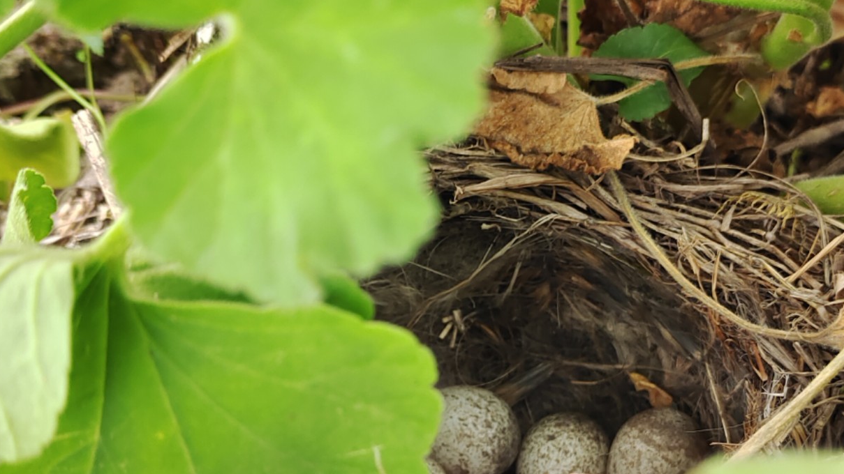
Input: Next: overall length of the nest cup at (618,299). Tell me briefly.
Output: Roughly 10.3cm at its longest.
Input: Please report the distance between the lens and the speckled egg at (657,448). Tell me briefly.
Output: 23.8cm or so.
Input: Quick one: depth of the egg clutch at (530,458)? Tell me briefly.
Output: Estimated at 25.6cm.
